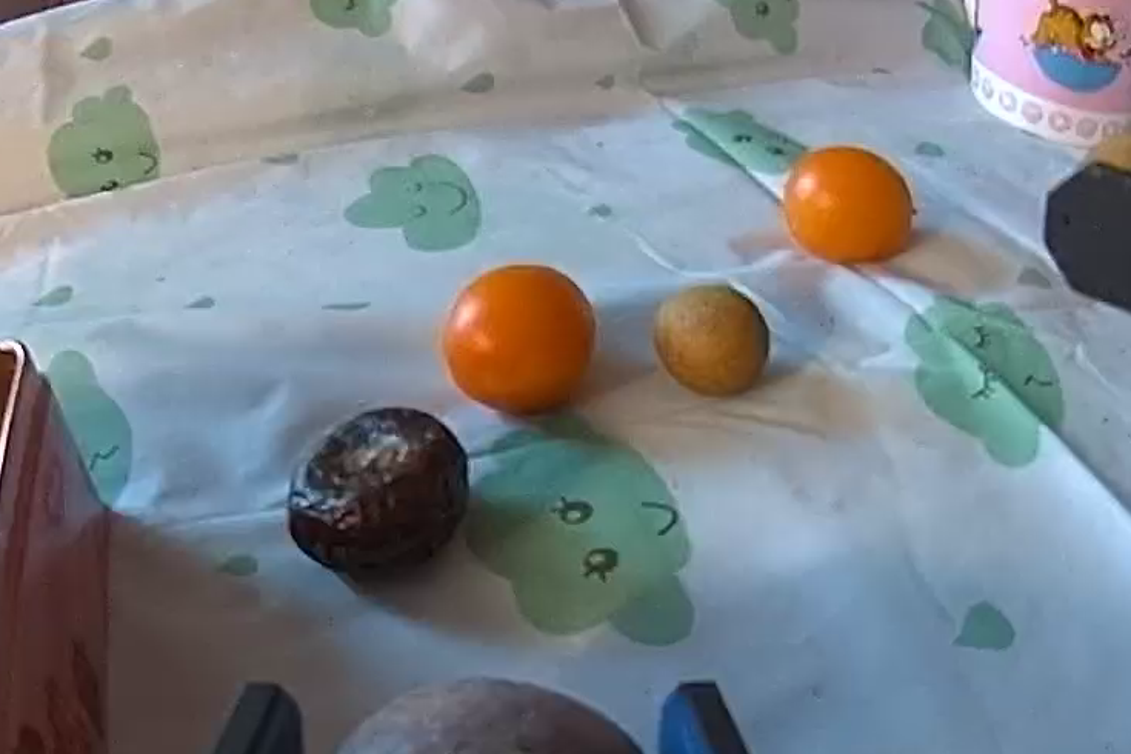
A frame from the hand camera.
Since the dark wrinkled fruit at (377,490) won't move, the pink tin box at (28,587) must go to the right in the image to meet it.
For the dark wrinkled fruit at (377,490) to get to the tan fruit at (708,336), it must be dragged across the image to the right.
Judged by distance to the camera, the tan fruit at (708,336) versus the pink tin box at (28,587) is farther.
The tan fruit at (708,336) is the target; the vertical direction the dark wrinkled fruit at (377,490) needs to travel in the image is up.
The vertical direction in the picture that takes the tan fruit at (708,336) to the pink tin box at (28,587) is down.
